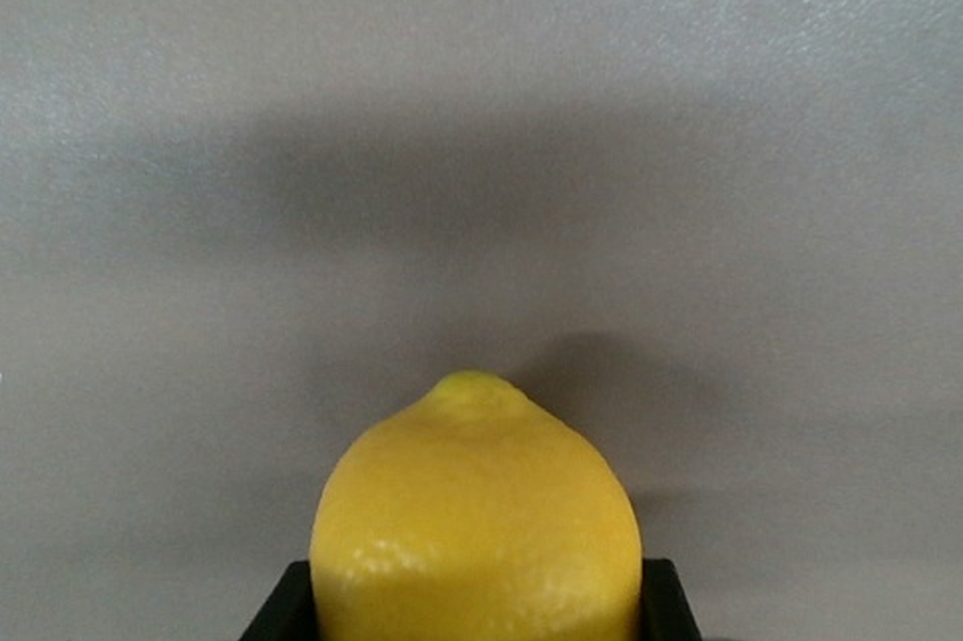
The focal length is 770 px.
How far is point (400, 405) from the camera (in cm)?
18.0
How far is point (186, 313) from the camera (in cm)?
18.0
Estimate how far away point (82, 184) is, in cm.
17.3
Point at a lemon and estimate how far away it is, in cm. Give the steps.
Pixel: (476, 548)
Opposite edges: (313, 579), (639, 579)
Apparent size = 639 - 313 = 326 px
Actual size: about 5.7 cm
Distance from the camera = focal length * actual size / apparent size = 770 * 5.7 / 326 = 13.5 cm
